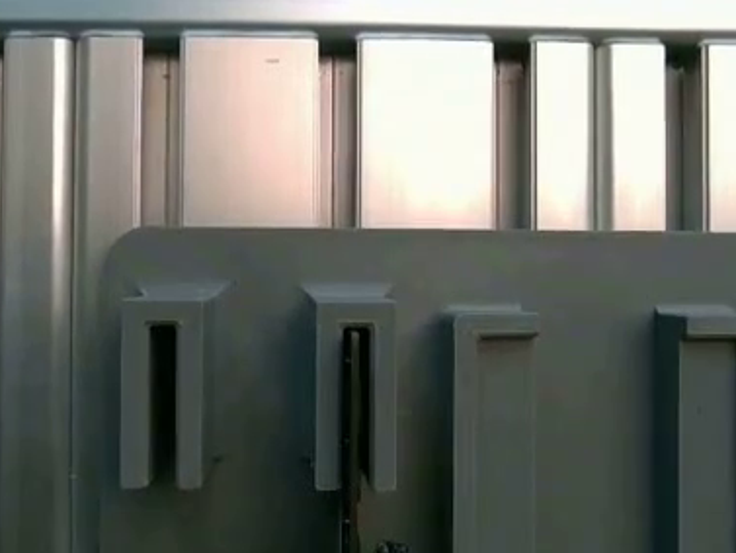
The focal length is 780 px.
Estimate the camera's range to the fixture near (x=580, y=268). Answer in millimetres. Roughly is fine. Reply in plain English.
Roughly 173 millimeters from the viewpoint.
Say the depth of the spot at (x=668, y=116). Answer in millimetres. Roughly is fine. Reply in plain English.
It's about 184 millimeters away.
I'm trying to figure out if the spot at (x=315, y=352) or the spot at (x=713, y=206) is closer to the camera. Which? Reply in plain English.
Should be the spot at (x=315, y=352).
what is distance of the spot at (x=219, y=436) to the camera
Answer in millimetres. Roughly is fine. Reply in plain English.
Around 164 millimeters.
